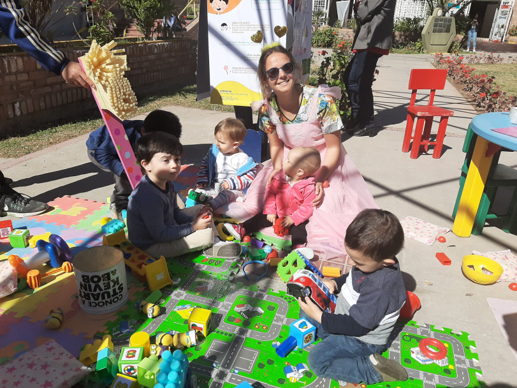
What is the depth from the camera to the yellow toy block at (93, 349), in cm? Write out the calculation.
Edge pixels: (79, 359), (112, 341)
Real span parallel to the image plane: about 21.0 cm
Span in the image = sqrt((112 - 79)^2 + (359 - 341)^2) = 38 px
Focal length: about 400 px
Depth = focal length * real span / span in the image = 400 * 21.0 / 38 = 221.1 cm
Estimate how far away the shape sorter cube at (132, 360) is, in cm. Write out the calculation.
Edge pixels: (130, 346), (130, 376)
Real span parallel to the image plane: about 15.7 cm
Span in the image = 376 - 346 = 30 px
Depth = focal length * real span / span in the image = 400 * 15.7 / 30 = 209.3 cm
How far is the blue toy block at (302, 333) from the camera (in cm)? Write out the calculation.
Edge pixels: (294, 321), (312, 343)
Real span parallel to the image plane: about 16.8 cm
Span in the image = sqrt((312 - 294)^2 + (343 - 321)^2) = 28 px
Depth = focal length * real span / span in the image = 400 * 16.8 / 28 = 240.0 cm
